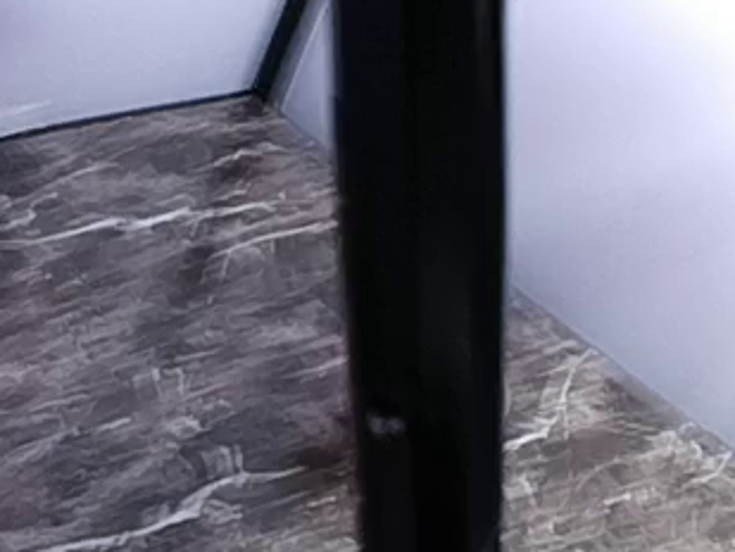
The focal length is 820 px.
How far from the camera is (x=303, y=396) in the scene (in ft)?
1.85

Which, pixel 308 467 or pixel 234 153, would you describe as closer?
pixel 308 467

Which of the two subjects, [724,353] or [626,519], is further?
[724,353]

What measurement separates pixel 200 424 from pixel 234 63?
1.733 ft

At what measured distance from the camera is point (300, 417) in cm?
55.0

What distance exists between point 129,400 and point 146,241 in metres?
0.17

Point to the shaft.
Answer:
(422, 258)

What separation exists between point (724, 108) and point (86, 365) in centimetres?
58.3

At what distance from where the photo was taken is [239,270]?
0.65 metres

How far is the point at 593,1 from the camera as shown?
2.423 feet

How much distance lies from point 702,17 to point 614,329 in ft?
1.10

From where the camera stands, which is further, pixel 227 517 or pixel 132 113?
pixel 132 113

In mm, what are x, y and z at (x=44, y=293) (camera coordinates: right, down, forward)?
(-226, 14, 540)

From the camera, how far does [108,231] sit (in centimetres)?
62.3

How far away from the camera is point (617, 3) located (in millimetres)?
726

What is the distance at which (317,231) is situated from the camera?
0.74m

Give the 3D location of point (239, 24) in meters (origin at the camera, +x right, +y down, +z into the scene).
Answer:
(-0.145, -0.278, 0.873)

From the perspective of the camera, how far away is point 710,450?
698 millimetres
